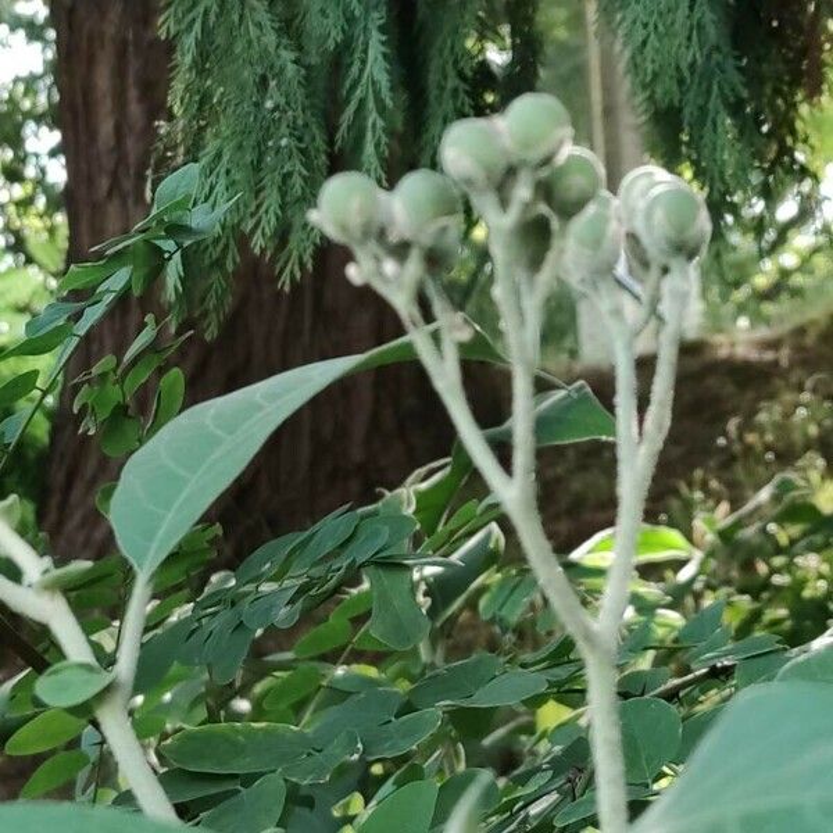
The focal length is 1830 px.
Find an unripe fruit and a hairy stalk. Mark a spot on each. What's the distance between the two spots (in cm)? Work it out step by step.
Unripe fruit: at (593, 239), depth ~ 28.9 cm
Hairy stalk: at (642, 450), depth ~ 27.9 cm
Offset across the image ~ 3.4 cm
Depth offset = 28.9 - 27.9 = 1.0 cm
Straight-line distance = sqrt(offset across the image**2 + depth offset**2) = sqrt(3.4**2 + 1.0**2) = 3.5 cm
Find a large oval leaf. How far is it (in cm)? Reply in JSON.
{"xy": [221, 449], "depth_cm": 30.9}
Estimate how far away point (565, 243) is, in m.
0.29
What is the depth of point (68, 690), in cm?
29.4
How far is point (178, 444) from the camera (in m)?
0.32
